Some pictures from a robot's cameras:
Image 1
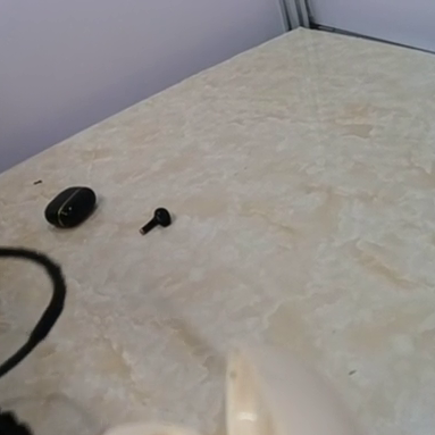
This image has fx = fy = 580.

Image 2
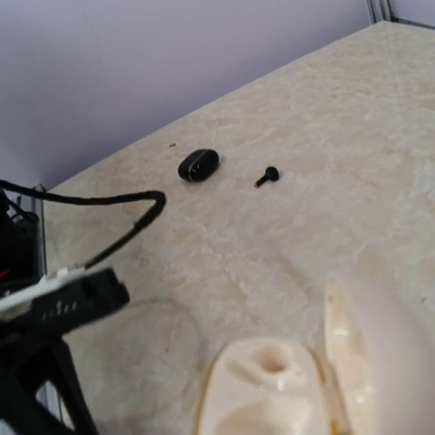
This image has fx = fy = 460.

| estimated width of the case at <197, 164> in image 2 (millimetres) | 54 |
